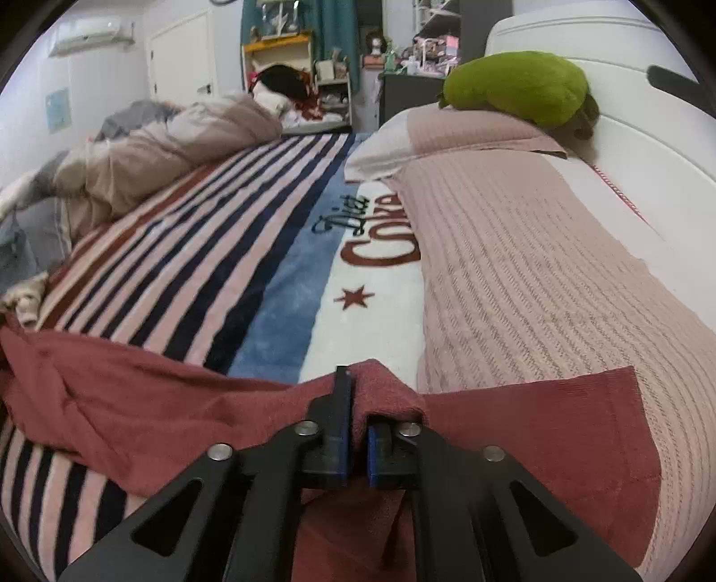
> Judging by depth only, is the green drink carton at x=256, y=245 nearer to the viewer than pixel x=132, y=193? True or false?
green drink carton not found
